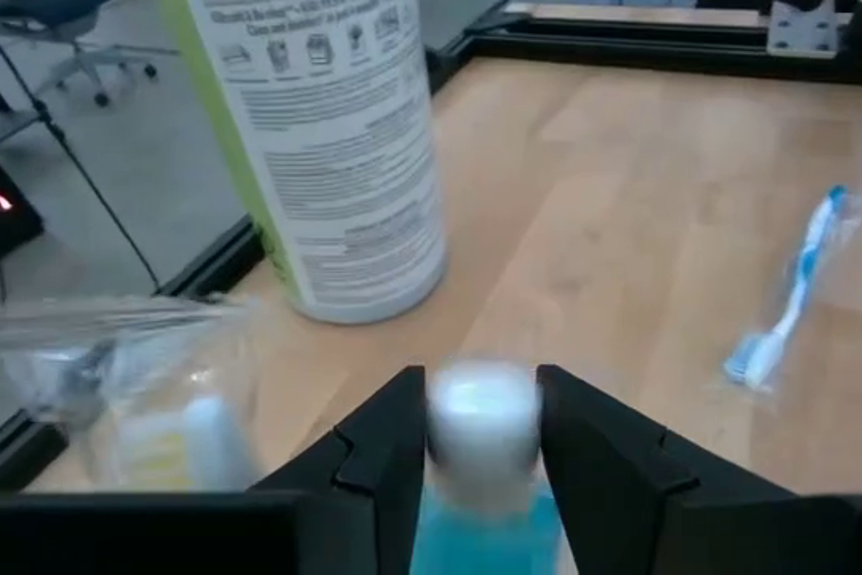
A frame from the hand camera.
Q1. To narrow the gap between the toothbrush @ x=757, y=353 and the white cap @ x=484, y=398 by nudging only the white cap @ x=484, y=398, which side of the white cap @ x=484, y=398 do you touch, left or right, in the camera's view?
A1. left

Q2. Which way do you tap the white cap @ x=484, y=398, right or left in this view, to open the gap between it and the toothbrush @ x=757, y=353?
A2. left

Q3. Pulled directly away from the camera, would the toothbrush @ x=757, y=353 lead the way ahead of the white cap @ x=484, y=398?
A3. yes

